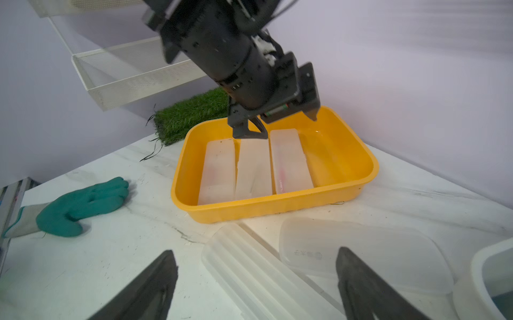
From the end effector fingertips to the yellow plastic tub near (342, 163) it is 0.349 meters.
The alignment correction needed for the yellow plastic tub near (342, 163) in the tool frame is 0.189 meters to the right and 0.097 meters down.
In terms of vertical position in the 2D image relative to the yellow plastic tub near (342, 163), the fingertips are further down.
